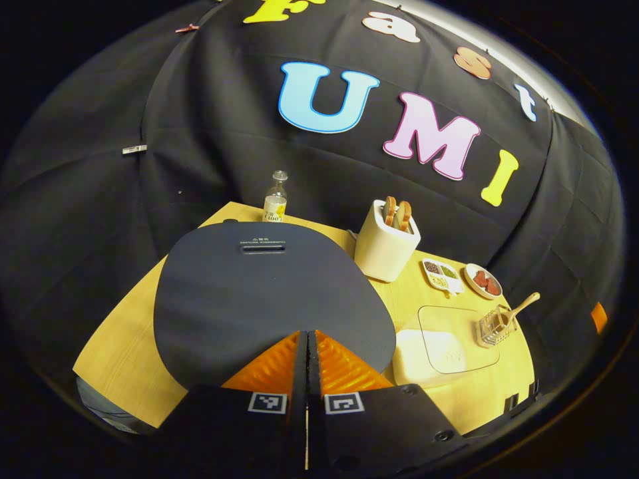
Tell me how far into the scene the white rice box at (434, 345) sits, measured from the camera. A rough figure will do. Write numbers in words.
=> Three hundred forty millimetres.
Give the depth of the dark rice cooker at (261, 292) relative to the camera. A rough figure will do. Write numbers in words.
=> One hundred seventy-eight millimetres.
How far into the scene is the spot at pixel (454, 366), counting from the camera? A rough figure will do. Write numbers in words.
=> Two hundred eighty-six millimetres.
